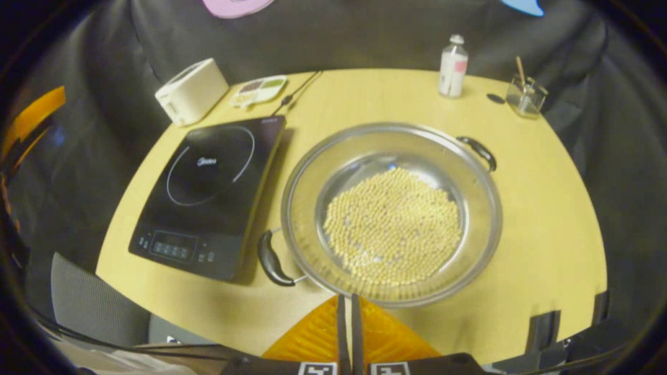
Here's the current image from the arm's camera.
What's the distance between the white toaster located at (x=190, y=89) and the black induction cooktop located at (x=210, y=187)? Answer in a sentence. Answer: The Euclidean distance from the white toaster located at (x=190, y=89) to the black induction cooktop located at (x=210, y=187) measures 41.0 centimeters.
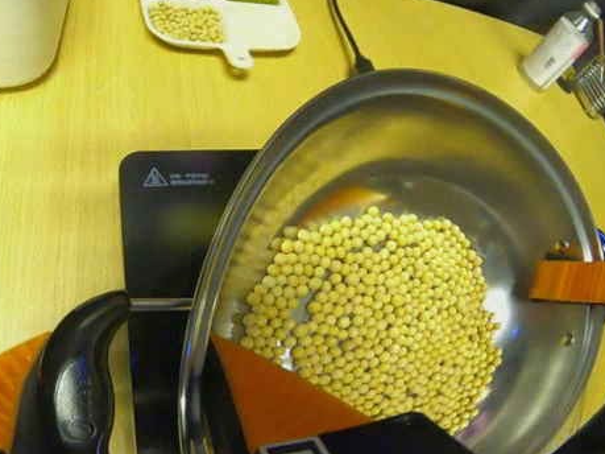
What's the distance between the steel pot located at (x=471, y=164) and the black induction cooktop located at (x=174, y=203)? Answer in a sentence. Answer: The Euclidean distance from the steel pot located at (x=471, y=164) to the black induction cooktop located at (x=174, y=203) measures 18.5 centimeters.
